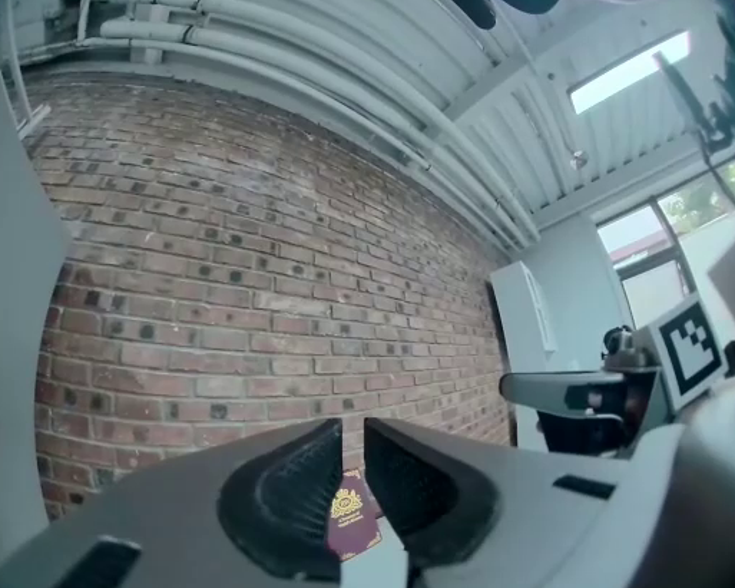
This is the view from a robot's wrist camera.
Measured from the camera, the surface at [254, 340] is 50.8 centimeters away.
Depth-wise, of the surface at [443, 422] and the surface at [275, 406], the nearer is the surface at [275, 406].
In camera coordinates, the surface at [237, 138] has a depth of 68.6 centimeters.
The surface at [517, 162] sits 172.0 centimeters from the camera.
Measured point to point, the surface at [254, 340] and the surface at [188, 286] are 22.5 centimeters apart.
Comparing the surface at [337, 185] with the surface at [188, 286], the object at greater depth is the surface at [337, 185].
